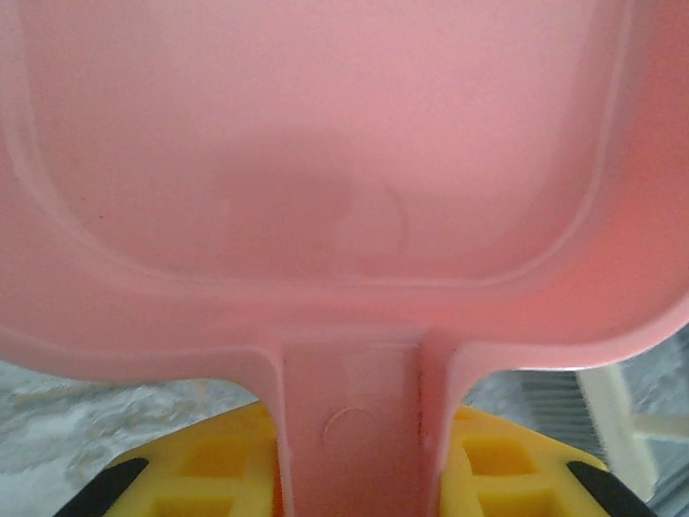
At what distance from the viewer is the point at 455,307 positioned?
80 mm

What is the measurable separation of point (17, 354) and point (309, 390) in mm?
39

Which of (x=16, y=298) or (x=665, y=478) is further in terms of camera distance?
(x=665, y=478)

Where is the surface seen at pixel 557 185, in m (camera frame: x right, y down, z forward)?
(0.046, -0.016, 0.094)

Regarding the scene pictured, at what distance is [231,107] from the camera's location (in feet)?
0.284

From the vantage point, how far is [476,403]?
0.459m

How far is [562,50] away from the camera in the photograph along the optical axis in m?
0.090

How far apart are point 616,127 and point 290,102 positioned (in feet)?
0.230

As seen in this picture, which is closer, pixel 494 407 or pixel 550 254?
pixel 550 254

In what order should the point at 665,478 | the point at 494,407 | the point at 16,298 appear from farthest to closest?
1. the point at 665,478
2. the point at 494,407
3. the point at 16,298

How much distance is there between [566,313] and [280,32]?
77mm

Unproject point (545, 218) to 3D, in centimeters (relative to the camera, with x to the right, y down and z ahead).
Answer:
(4.4, -0.9, 9.4)

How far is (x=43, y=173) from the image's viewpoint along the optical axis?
0.083 metres

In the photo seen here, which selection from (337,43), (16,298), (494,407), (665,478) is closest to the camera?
(16,298)

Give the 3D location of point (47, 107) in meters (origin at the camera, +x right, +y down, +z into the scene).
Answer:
(-0.059, -0.030, 0.082)

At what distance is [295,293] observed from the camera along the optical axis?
9.0 centimetres

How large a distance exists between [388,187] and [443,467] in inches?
2.20

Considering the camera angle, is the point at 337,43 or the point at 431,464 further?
the point at 337,43

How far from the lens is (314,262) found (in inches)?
3.67

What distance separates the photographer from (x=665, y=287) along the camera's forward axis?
0.072m

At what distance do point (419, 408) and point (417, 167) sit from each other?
0.168ft

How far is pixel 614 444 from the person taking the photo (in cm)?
38.5

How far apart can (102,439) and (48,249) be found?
0.280m
